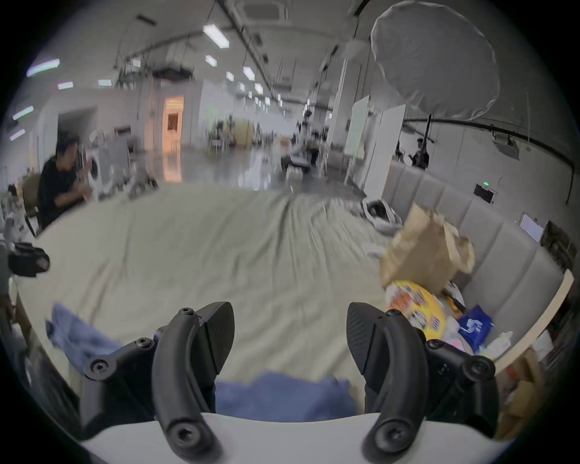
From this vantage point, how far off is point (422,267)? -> 1.2 feet
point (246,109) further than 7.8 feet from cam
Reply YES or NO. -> YES
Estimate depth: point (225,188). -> 3.1 feet
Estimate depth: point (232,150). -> 18.9 feet
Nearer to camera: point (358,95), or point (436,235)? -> point (436,235)
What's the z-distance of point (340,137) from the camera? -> 15.9 feet
